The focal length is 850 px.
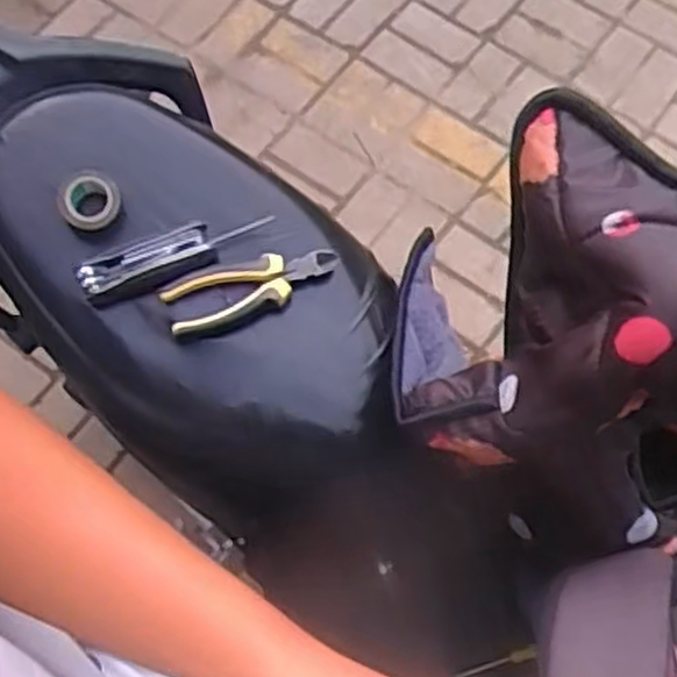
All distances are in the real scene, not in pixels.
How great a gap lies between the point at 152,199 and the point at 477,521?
1.719 ft

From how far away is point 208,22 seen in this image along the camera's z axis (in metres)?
1.921

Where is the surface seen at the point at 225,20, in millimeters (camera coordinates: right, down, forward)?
(-240, -675, 1911)

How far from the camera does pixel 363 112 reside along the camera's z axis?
1.791m

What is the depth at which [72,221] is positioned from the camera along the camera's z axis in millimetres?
740

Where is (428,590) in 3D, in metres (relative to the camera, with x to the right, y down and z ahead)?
(0.112, 0.315, 1.028)

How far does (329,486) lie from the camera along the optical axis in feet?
2.613

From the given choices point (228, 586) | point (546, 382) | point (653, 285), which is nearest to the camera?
point (228, 586)

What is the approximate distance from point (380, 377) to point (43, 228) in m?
0.313

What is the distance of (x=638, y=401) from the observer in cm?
60.0

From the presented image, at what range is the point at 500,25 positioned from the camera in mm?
1883

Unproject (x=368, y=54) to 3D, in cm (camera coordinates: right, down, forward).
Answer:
(6.6, -59.6, 186.1)

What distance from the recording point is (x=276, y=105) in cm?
181.2

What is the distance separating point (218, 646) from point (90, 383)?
1.570 feet

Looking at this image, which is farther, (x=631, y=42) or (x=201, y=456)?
(x=631, y=42)

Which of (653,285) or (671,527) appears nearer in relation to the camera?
(653,285)

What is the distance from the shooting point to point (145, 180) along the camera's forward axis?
29.89 inches

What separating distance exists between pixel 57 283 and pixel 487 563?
0.589 meters

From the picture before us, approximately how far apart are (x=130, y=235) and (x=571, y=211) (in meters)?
0.377

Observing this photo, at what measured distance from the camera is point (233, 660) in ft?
1.127

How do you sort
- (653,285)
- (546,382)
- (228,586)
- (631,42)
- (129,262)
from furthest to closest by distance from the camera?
(631,42) → (129,262) → (546,382) → (653,285) → (228,586)

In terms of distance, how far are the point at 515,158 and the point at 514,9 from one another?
4.605 ft

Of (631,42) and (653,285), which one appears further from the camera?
(631,42)
